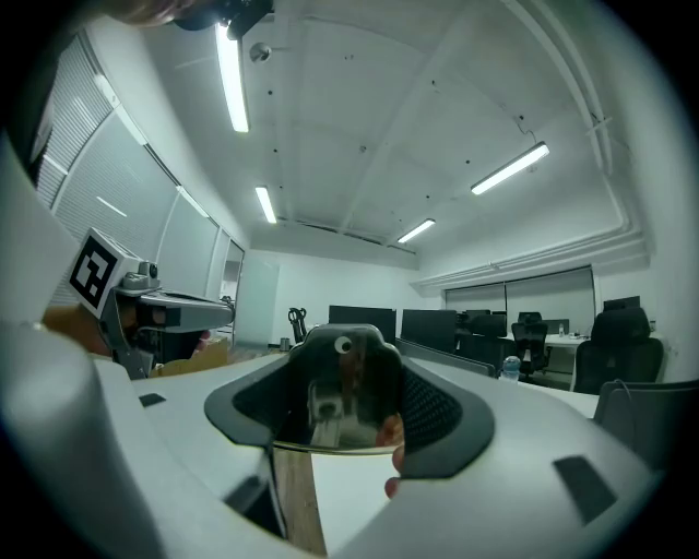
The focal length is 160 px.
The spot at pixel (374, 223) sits 4.24 m from the camera.
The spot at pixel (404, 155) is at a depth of 2.14 m.
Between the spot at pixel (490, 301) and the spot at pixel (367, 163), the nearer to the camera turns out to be the spot at pixel (367, 163).
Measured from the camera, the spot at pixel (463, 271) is 3.05 m away.
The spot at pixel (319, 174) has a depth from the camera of 2.81 m.
